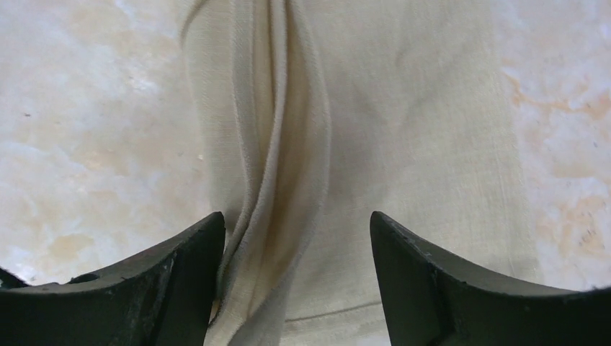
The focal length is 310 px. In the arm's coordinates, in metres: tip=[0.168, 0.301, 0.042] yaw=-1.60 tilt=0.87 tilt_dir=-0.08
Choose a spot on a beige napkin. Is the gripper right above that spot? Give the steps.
Beige napkin: pixel (355, 119)
Spot straight below the gripper: (296, 213)
Error right in the image: about 0.034 m
Error up in the image: about 0.052 m
Image right, in the arm's axes = (cos(yaw), sin(yaw)) = (cos(-1.60), sin(-1.60)) = (-0.029, -1.000)
Image up, in the arm's axes = (-sin(yaw), cos(yaw)) = (1.000, -0.029)
Move = error right * image right + error up * image up = 0.034 * (-0.029, -1.000) + 0.052 * (1.000, -0.029) = (0.051, -0.036) m
Goal = tip + move = (0.168, 0.301) + (0.051, -0.036) = (0.219, 0.265) m
Distance to move = sqrt(0.051^2 + (-0.036)^2) = 0.062 m
Lined up (within 0.02 m)? 0.062 >= 0.02, so no
